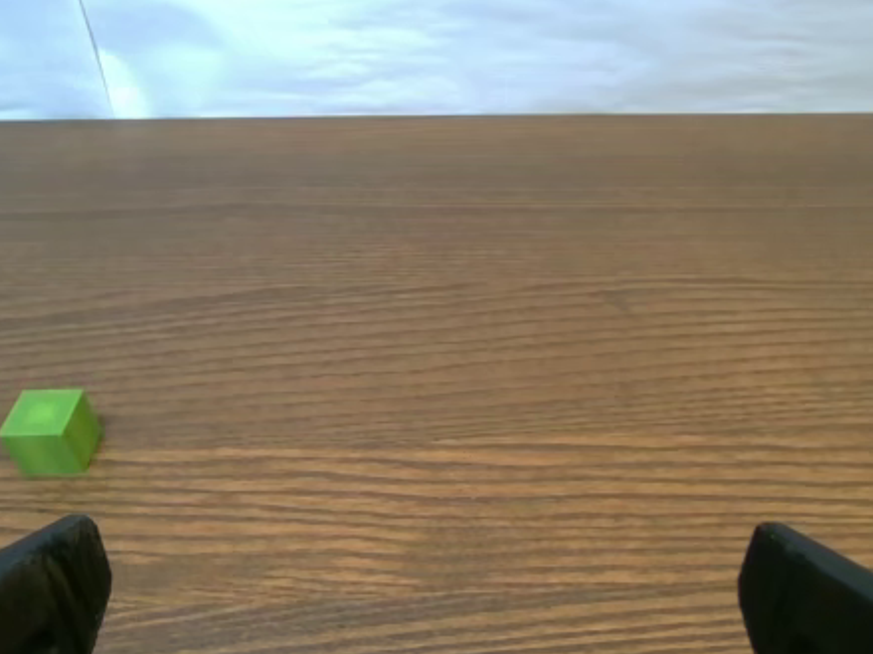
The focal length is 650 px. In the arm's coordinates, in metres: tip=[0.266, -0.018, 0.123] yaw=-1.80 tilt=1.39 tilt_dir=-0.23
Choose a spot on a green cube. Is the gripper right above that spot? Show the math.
Green cube: at (48, 430)
Going straight down, the gripper lands: below the image
Gap right in the image ≈ -0.156 m
Gap up in the image ≈ 0.127 m
Image right, in the arm's axes = (cos(yaw), sin(yaw)) = (cos(-1.80), sin(-1.80)) = (-0.227, -0.974)
Image up, in the arm's axes = (-sin(yaw), cos(yaw)) = (0.974, -0.227)
Move = gap right * image right + gap up * image up = -0.156 * (-0.227, -0.974) + 0.127 * (0.974, -0.227) = (0.159, 0.123) m
Target = tip + move = (0.266, -0.018) + (0.159, 0.123) = (0.425, 0.105) m
Length of the move = sqrt(0.159^2 + 0.123^2) = 0.201 m
Lined up (within 0.02 m)? 0.201 >= 0.02, so no
